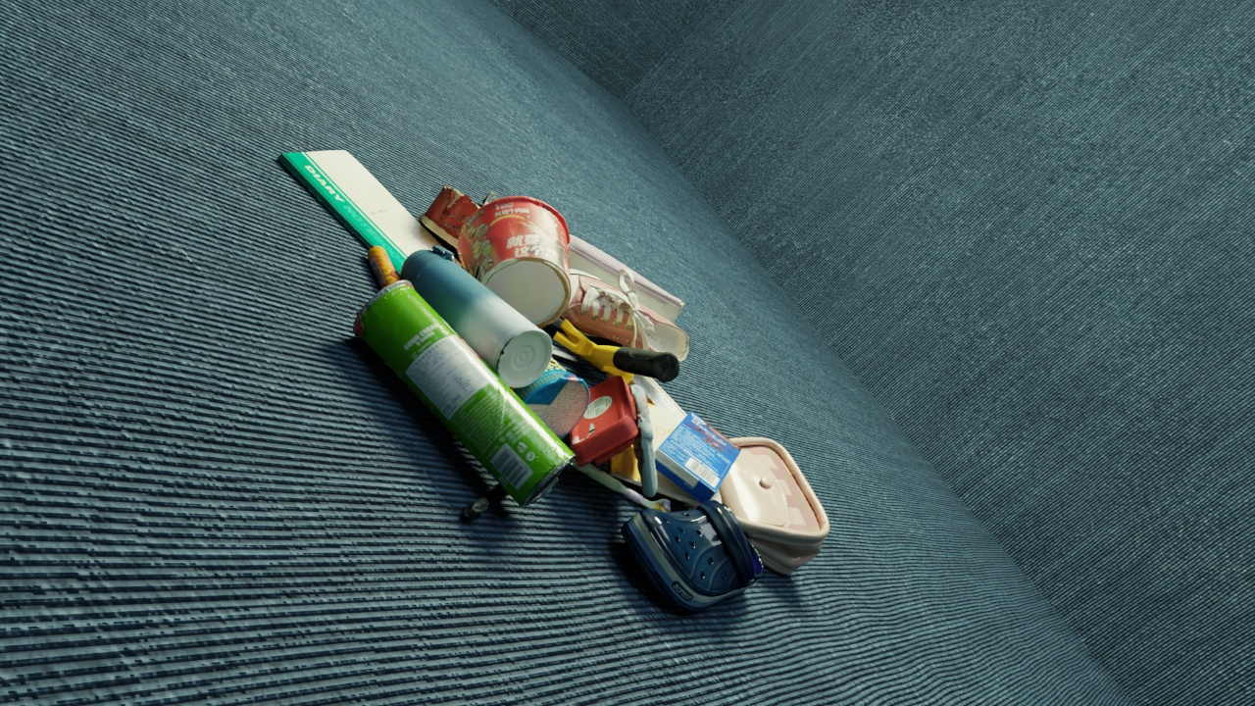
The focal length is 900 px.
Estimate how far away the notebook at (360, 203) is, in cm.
107.4
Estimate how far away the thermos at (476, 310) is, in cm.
92.8
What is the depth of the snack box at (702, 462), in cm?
110.7
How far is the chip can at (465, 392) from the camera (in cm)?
83.0
